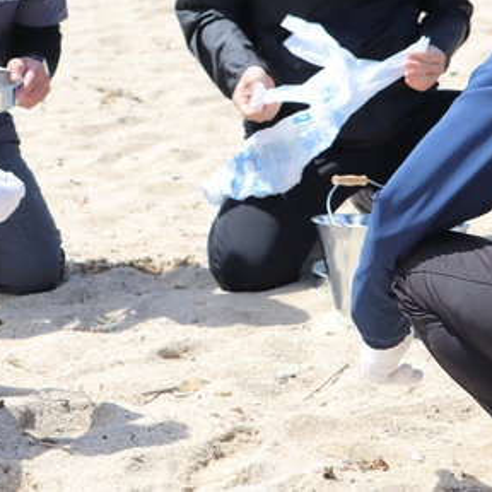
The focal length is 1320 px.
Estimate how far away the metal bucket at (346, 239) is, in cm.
331.8
